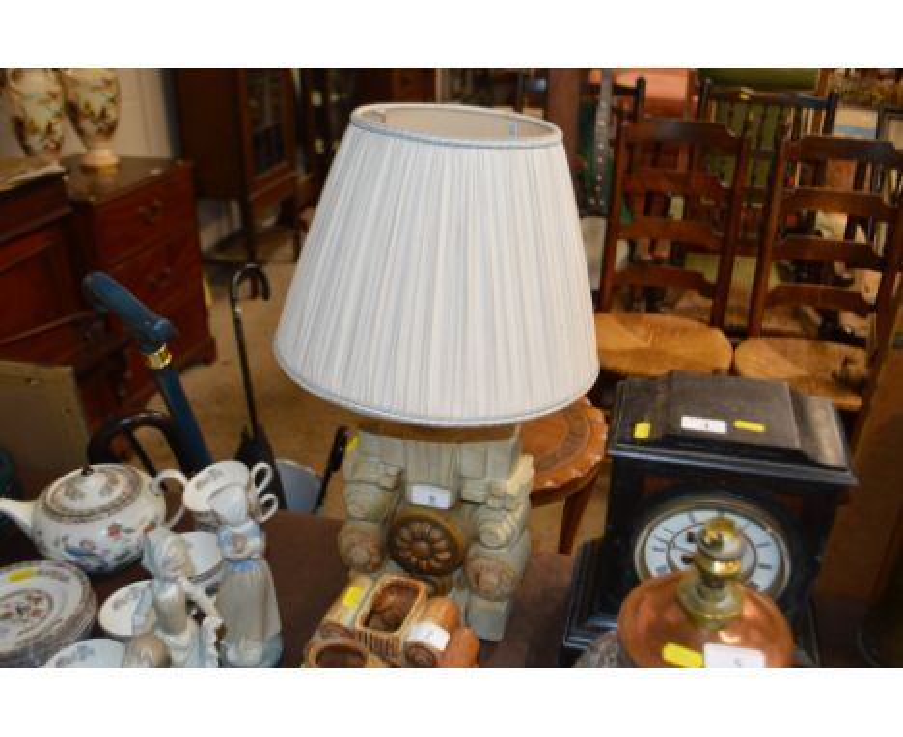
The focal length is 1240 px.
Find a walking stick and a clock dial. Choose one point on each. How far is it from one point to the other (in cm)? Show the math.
Walking stick: at (153, 355), depth ≈ 156.8 cm
Clock dial: at (689, 521), depth ≈ 129.3 cm
Gap across the image ≈ 65.2 cm
Depth gap = 156.8 − 129.3 = 27.5 cm
Distance = √(gap across the image² + depth gap²) = √(65.2² + 27.5²) = 70.8 cm
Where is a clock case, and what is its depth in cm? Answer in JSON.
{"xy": [712, 462], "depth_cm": 125.3}
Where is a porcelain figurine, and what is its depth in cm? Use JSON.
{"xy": [246, 585], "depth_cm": 124.3}
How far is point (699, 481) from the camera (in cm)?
126.9
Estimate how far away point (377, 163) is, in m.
1.150
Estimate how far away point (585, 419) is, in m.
2.020
